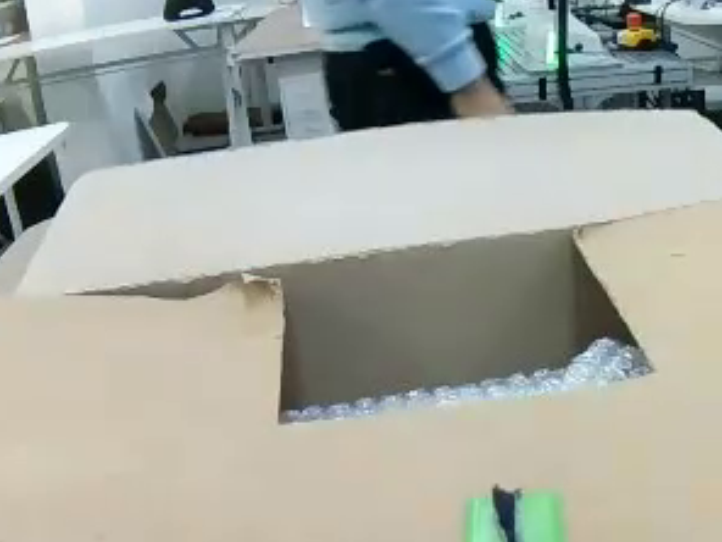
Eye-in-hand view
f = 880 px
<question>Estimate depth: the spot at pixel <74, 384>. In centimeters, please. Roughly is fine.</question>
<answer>26 centimeters</answer>
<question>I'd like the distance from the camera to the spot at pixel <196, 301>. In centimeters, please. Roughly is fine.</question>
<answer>32 centimeters</answer>
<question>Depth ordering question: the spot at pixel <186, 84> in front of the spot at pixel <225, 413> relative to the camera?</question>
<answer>nope</answer>
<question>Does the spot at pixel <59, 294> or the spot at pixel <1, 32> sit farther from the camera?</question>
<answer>the spot at pixel <1, 32></answer>
